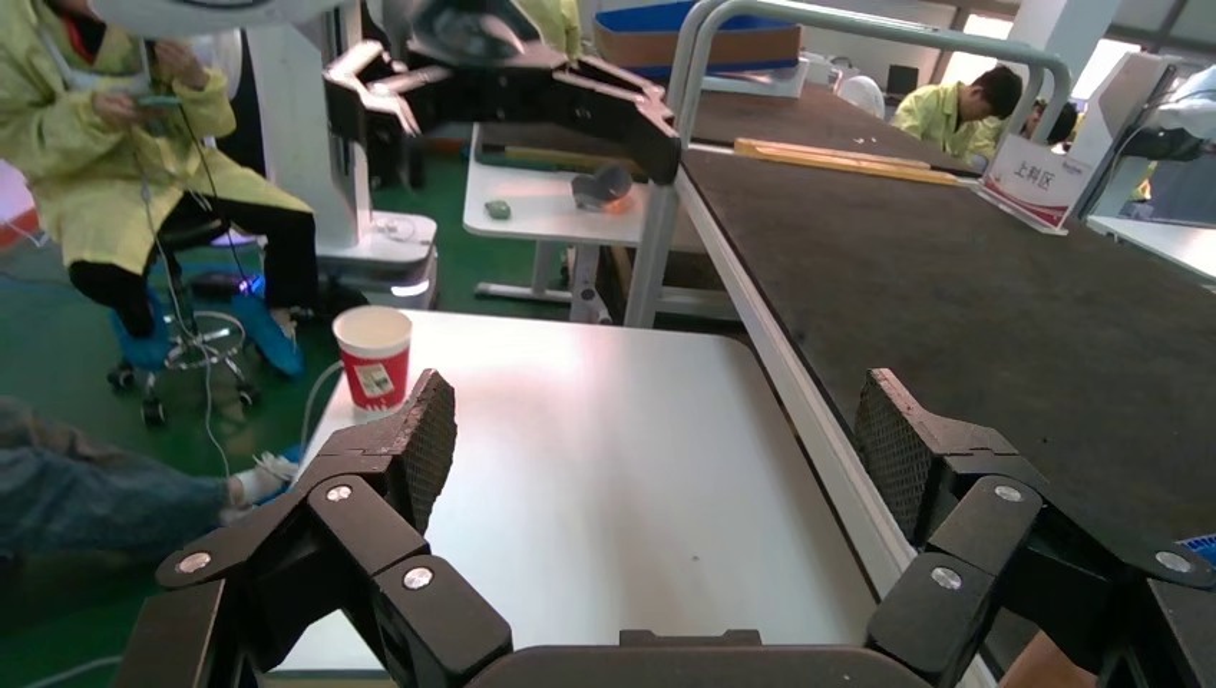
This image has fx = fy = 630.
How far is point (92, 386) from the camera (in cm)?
182.6
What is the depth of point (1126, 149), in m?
3.127
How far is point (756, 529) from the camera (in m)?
0.676
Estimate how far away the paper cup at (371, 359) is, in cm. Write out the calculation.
Real span ~ 7.4 cm
Endpoints: (342, 359), (407, 359)
Apparent span = 407 - 342 = 65 px
Depth = focal length * real span / apparent span = 630 * 7.4 / 65 = 71.7 cm
